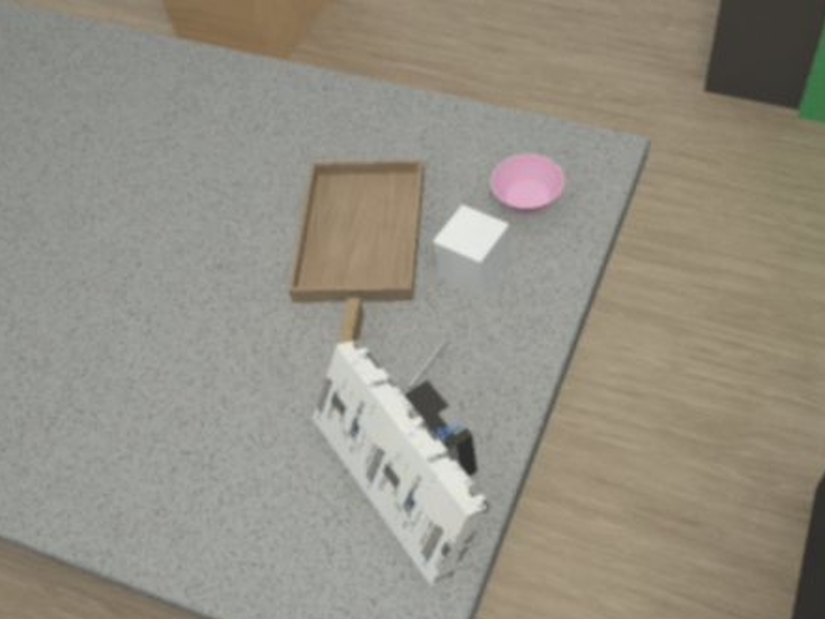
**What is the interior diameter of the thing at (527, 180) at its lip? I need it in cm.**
approx. 6.8cm

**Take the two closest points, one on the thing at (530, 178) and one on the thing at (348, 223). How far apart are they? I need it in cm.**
approx. 7.0cm

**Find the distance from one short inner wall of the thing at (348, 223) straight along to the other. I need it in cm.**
approx. 15.6cm

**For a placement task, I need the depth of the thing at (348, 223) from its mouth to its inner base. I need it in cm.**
approx. 1.5cm

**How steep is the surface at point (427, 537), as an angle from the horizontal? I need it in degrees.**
approx. 61°

